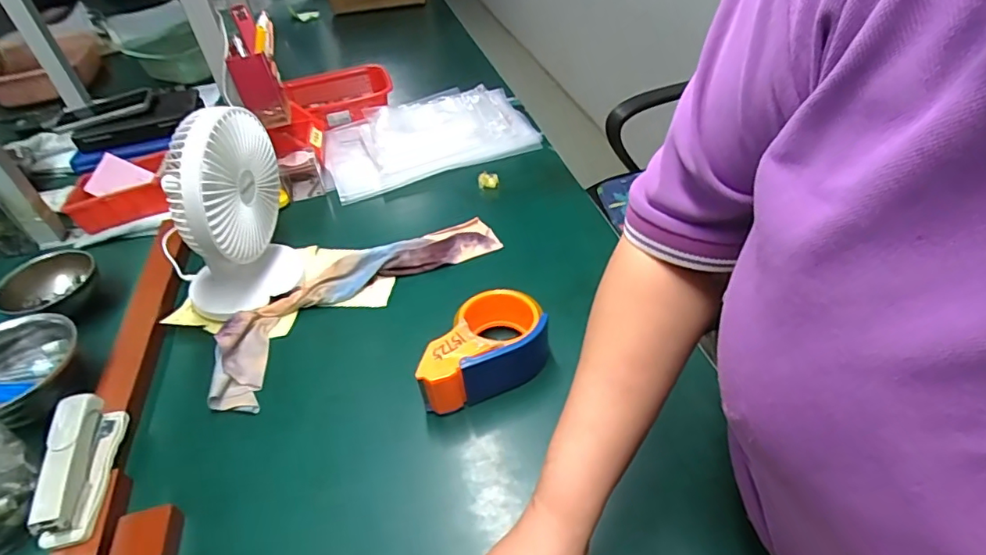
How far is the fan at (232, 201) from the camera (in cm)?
61.6
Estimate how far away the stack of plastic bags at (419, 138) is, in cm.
89.9
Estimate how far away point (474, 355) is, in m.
0.51
